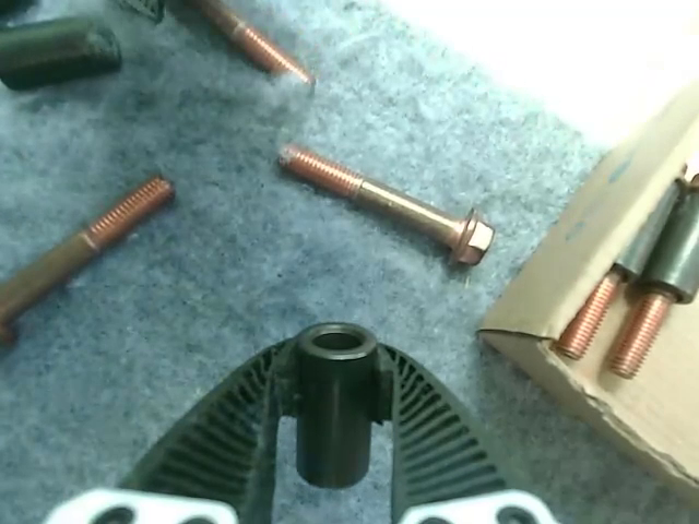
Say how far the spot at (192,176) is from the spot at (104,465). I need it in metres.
0.094 metres
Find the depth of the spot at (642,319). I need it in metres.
0.162 metres
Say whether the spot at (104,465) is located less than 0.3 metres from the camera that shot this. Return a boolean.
True
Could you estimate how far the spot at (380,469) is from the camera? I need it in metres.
0.158 metres
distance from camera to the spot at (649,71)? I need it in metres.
0.184 metres
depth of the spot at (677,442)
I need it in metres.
0.167 metres
